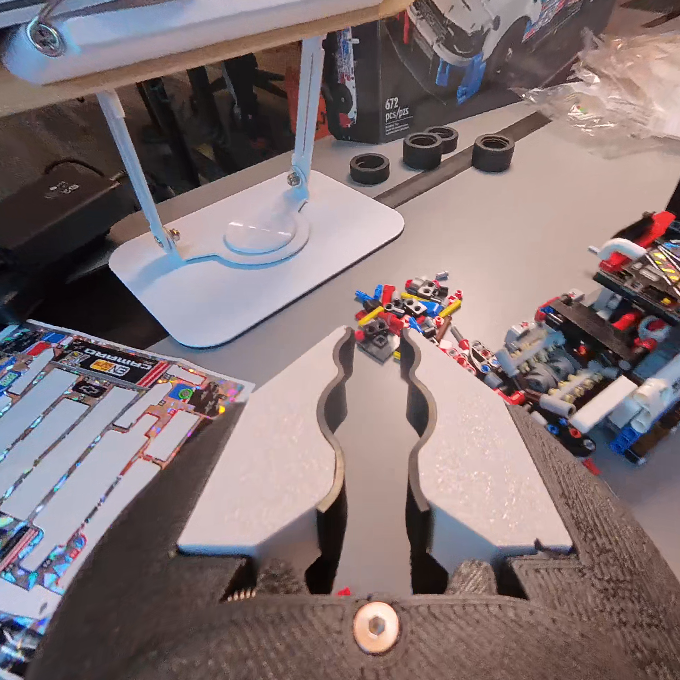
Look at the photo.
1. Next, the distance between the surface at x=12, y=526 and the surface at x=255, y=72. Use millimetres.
2414 millimetres
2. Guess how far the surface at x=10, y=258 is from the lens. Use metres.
0.301 metres
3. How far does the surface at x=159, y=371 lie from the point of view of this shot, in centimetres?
26.6 centimetres
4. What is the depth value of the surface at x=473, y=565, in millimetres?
56 millimetres
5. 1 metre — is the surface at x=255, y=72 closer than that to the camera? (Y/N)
N
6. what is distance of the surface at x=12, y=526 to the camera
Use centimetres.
20.4 centimetres
